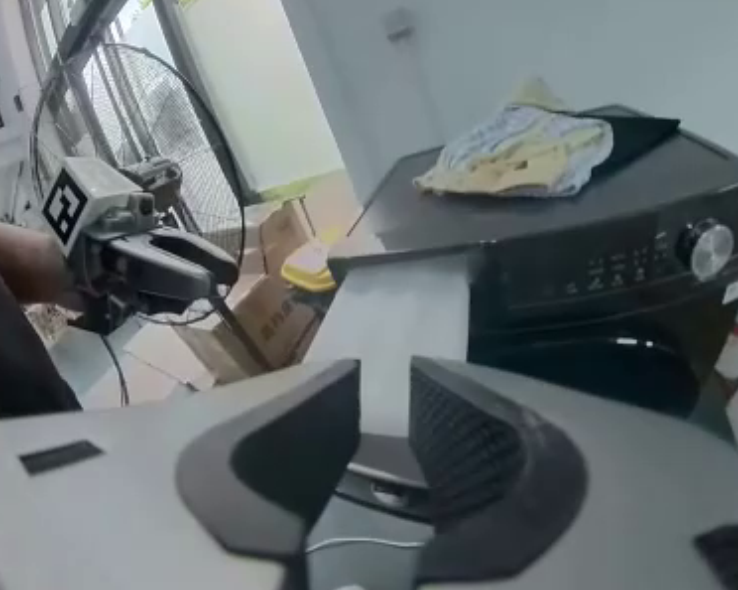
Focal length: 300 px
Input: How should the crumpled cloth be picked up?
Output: Pinch a raised fold and lift.
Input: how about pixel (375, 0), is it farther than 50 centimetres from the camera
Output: Yep
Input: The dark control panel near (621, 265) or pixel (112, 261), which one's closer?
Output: Pixel (112, 261)
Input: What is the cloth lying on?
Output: It is lying on top of a dark appliance that looks like a washing machine or dryer.
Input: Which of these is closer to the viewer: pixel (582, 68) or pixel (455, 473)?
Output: Pixel (455, 473)
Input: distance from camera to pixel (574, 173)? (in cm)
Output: 31.3 centimetres
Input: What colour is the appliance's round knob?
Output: The knob is silver with a black surround.
